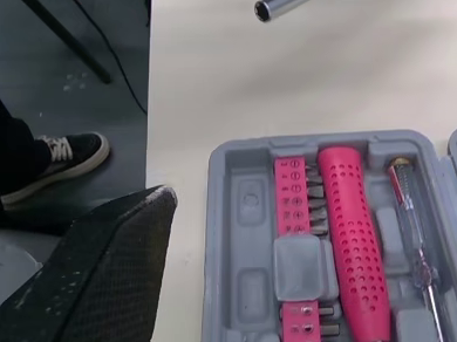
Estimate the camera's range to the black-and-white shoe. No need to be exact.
106 centimeters.
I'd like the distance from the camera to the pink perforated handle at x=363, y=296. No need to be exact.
20 centimeters.
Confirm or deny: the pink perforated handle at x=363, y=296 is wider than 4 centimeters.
No.
